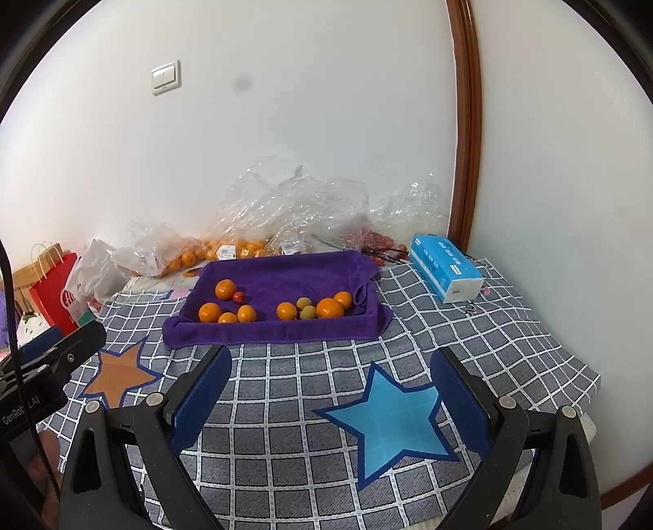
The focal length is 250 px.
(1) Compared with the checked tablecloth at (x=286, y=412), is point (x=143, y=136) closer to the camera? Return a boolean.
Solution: false
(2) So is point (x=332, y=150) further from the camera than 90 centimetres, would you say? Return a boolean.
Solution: false
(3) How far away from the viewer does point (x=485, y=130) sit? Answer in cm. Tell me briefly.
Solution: The estimated depth of point (x=485, y=130) from the camera is 49.7 centimetres.
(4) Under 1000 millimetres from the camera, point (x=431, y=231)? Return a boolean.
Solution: true
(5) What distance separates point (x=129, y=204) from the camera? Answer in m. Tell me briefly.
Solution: Looking through the camera, point (x=129, y=204) is about 0.546 metres away.
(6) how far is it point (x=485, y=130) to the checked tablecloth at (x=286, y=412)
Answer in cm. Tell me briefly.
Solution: From point (x=485, y=130) to the checked tablecloth at (x=286, y=412) it is 76.3 centimetres.
